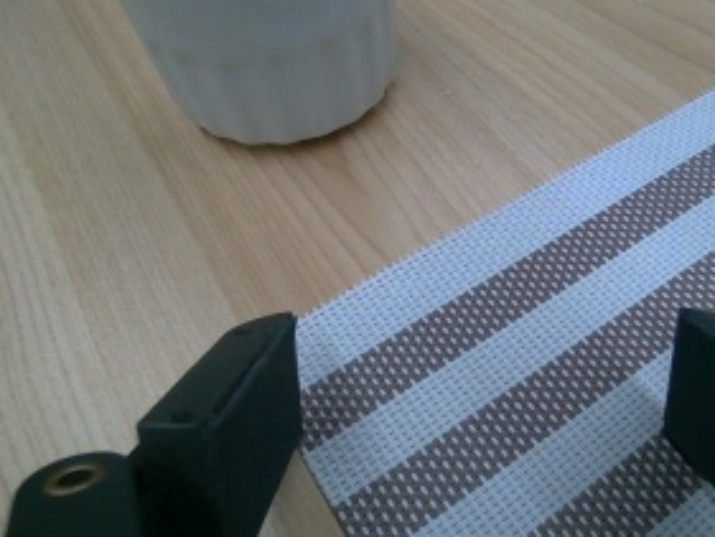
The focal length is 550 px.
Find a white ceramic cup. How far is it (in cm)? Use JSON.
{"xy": [273, 67], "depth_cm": 11.9}
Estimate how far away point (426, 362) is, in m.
0.112
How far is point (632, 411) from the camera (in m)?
0.107
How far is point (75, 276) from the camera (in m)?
0.123
